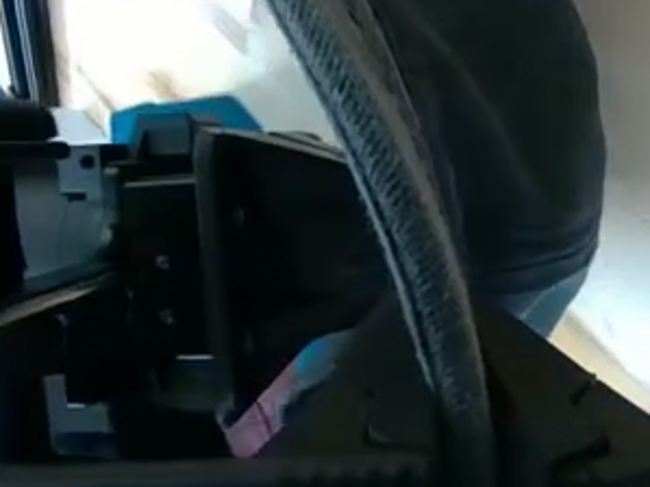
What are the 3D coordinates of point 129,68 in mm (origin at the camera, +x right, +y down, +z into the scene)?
(-141, -128, 517)

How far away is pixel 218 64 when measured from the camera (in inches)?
16.26

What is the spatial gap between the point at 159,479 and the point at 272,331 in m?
0.114

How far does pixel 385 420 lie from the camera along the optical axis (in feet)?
0.218

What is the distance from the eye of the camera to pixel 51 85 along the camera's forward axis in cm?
67.5

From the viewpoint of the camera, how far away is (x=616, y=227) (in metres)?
0.237

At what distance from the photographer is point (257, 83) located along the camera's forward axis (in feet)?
1.270

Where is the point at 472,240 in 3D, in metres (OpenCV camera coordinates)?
(0.029, -0.001, 0.134)

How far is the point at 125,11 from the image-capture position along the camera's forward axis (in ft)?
1.587

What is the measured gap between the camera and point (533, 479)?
2.58 inches

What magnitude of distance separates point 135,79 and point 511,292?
0.436 meters

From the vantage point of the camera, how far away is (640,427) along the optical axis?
64 mm

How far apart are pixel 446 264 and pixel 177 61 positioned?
0.410 meters

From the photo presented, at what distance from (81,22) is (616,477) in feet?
1.896

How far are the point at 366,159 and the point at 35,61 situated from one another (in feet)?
2.142

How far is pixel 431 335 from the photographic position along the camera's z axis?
7.5 cm

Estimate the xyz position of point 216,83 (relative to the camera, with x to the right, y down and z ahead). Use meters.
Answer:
(-0.064, -0.097, 0.425)

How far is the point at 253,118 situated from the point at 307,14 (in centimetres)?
33.7
